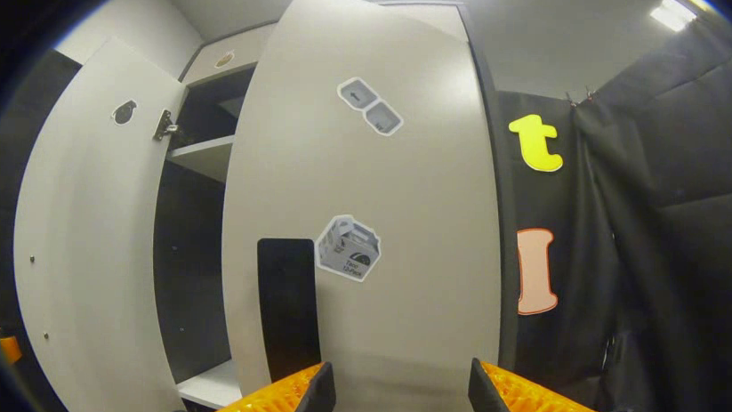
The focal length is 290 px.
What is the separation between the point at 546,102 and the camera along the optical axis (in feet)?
3.123

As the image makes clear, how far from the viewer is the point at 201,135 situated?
46.0 cm

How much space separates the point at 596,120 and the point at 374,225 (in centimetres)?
107.1

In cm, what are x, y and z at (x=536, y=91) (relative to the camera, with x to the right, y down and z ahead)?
(69.3, -59.5, 96.7)

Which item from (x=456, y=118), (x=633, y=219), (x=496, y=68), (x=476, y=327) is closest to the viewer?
(x=476, y=327)

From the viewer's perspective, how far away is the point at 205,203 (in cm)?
49.6

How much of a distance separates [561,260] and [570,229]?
0.133 metres

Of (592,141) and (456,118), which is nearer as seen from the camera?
(456,118)

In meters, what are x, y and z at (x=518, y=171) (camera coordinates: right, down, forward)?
(0.527, -0.156, 0.891)

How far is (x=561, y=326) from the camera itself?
2.374 ft

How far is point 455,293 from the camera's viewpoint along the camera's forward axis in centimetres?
22.3

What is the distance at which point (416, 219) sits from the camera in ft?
0.783

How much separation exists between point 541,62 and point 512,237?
121.7cm

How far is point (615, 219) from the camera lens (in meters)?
0.688

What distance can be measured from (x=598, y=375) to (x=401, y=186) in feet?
3.569

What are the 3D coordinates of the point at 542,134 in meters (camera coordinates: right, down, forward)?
(0.656, -0.340, 0.914)

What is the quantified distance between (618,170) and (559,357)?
0.778 meters

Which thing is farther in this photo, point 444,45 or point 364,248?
point 444,45

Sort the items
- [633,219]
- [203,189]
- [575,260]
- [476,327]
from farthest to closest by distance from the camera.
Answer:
[575,260] → [633,219] → [203,189] → [476,327]

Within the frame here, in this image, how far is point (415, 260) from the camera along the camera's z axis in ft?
0.752

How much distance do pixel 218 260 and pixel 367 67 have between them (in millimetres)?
483

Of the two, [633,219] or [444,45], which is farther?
[633,219]

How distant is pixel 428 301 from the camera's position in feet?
0.722
